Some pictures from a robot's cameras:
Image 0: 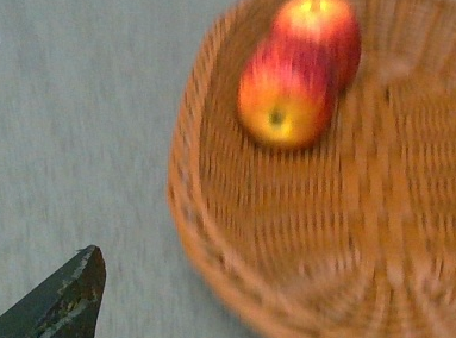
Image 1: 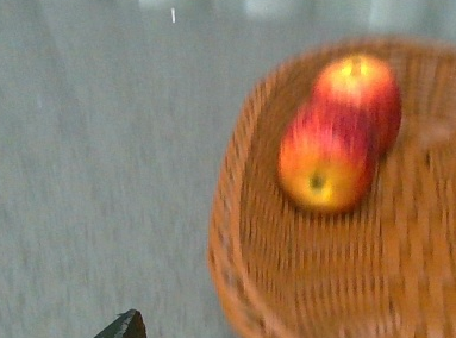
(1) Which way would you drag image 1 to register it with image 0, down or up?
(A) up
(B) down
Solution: A
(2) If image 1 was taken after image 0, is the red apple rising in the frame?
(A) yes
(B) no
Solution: B
